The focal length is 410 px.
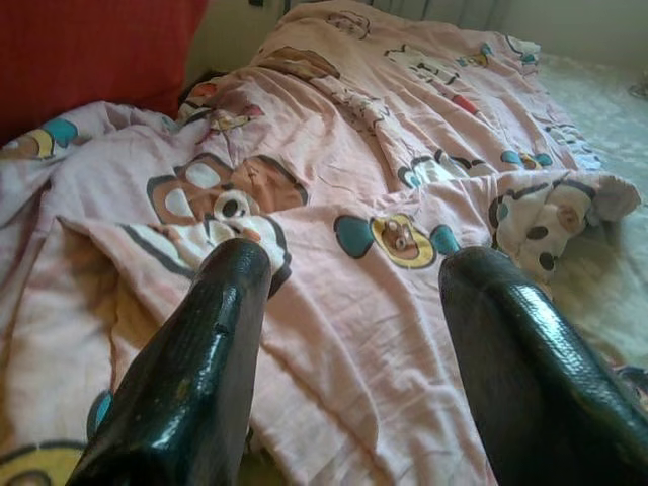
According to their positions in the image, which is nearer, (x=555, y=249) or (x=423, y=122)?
(x=555, y=249)

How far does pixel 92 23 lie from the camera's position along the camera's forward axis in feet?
1.321

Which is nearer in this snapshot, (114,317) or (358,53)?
(114,317)

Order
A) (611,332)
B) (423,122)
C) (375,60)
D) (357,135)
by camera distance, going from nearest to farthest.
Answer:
(611,332) → (357,135) → (423,122) → (375,60)

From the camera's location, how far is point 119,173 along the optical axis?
1.303 feet

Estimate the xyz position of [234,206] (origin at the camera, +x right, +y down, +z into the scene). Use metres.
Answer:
(-0.100, -0.039, 0.454)

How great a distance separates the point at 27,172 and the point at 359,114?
0.470 meters

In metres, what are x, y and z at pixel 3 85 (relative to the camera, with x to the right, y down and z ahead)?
(-0.281, -0.137, 0.356)

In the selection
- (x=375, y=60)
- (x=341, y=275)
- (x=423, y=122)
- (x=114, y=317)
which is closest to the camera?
(x=114, y=317)

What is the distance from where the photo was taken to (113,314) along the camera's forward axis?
27.1cm

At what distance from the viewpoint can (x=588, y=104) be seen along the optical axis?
3.321 ft

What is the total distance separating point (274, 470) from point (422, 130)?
585mm

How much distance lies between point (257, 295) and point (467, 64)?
110.4 centimetres

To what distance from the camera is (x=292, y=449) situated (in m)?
0.263

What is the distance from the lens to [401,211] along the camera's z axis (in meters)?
0.454

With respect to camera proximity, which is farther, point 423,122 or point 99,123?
point 423,122

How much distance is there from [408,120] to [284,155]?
28.0 cm

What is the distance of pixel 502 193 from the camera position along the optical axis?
1.647 feet

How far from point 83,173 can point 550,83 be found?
3.766 ft

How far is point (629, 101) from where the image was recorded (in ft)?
3.519

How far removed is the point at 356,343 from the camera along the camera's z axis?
32.9 cm

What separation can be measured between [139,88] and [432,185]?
0.418 metres

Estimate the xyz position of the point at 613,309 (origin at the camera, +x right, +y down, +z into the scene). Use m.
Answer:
(0.346, 0.082, 0.481)
